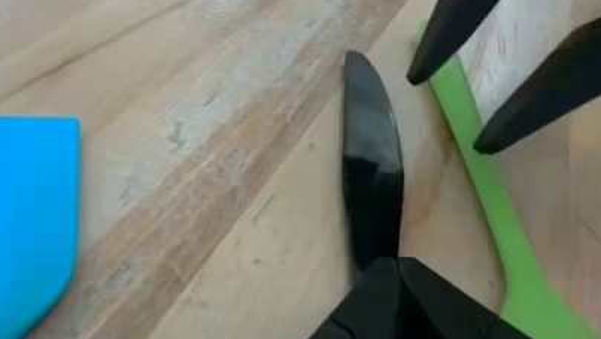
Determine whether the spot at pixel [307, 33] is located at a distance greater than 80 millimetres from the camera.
Yes.
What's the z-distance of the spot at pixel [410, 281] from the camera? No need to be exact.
88 millimetres.
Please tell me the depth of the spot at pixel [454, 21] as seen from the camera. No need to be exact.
123 millimetres.
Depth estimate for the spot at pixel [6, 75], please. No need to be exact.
120 millimetres.
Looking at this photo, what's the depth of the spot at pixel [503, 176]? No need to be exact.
145 millimetres.
